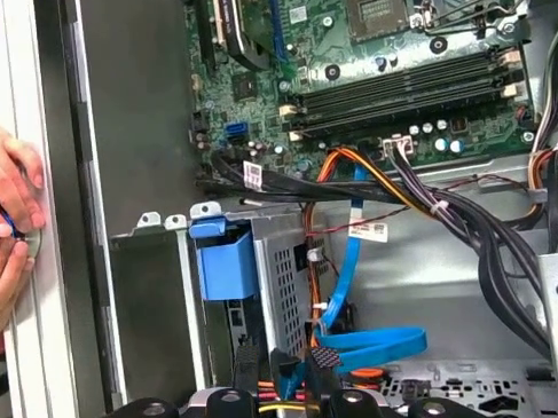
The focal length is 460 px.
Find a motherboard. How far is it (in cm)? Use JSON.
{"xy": [367, 32], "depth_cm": 33.1}
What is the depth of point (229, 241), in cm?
22.6
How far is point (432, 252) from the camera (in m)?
0.33
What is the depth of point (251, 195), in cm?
30.6
